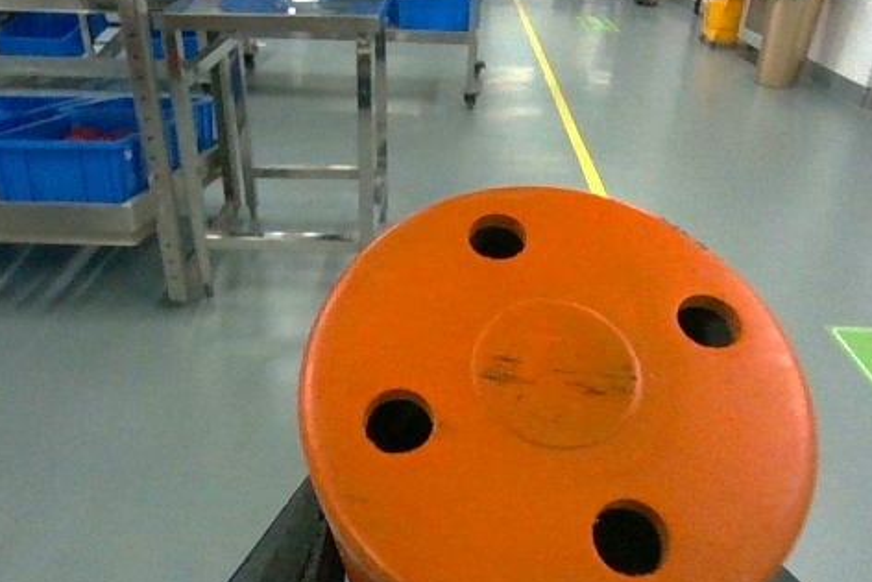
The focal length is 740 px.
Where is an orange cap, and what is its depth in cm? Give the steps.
Position in the image: (557, 411)
Edge pixels: (304, 367), (814, 482)
Apparent size = √((814 − 304)² + (482 − 367)²) = 523 px
Actual size ≈ 4.6 cm
Depth = focal length × actual size / apparent size = 740 × 4.6 / 523 = 6.5 cm
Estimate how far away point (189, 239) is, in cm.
226.7
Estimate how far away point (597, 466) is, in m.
0.063
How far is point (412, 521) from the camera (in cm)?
6.3
